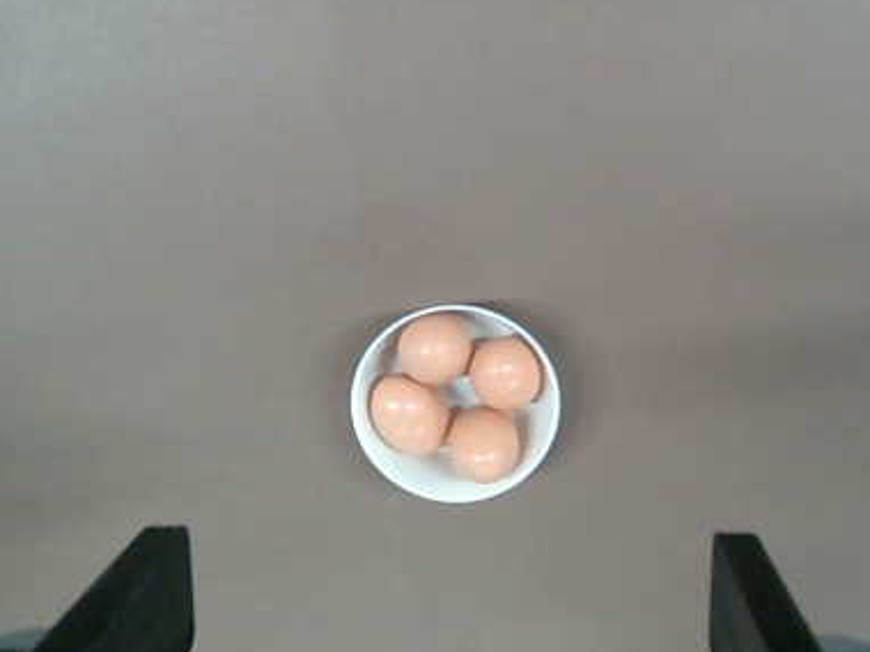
Operator: I need the width of the egg at pixel (432, 340).
1: 4cm
2: 8cm
3: 17cm
Robot: 1: 4cm
Operator: Need depth of the bowl from the camera.
1: 37cm
2: 52cm
Robot: 2: 52cm
Operator: What's the camera's distance to the egg at pixel (432, 340)?
1: 49cm
2: 34cm
Robot: 1: 49cm
Operator: Q: distance between the egg at pixel (432, 340) and the bowl at pixel (432, 478)?
1: 9cm
2: 16cm
Robot: 1: 9cm
